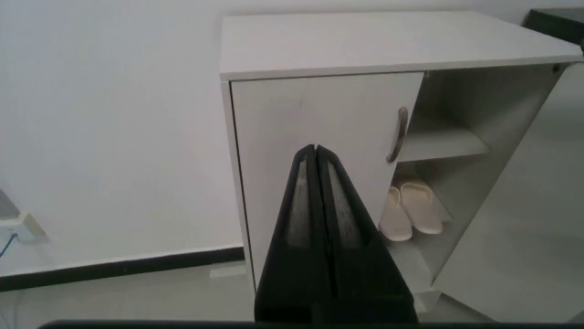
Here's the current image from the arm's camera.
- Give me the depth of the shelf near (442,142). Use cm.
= 68.6
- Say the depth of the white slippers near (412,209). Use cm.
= 81.7
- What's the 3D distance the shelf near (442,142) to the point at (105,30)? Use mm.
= 757
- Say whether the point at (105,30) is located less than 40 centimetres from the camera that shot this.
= No
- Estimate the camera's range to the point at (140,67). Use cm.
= 64.3
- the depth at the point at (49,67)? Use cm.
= 61.5
